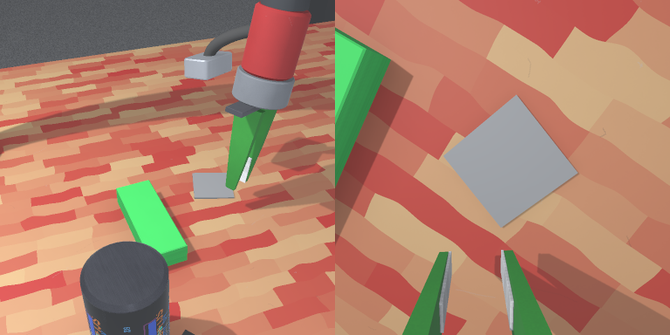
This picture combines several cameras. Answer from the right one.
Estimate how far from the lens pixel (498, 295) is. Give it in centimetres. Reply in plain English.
Close to 17 cm.

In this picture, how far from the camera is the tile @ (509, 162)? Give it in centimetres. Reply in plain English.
I'd estimate 16 cm.

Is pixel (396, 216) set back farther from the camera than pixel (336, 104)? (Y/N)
Y

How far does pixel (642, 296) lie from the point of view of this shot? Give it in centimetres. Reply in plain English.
I'd say 16 cm.

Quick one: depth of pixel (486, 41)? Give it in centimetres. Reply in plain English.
Maybe 15 cm.

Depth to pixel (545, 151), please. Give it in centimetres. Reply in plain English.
It's about 15 cm away.

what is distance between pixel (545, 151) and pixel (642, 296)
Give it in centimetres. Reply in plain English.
Around 10 cm.

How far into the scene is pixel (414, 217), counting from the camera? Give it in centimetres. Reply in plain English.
17 cm from the camera.

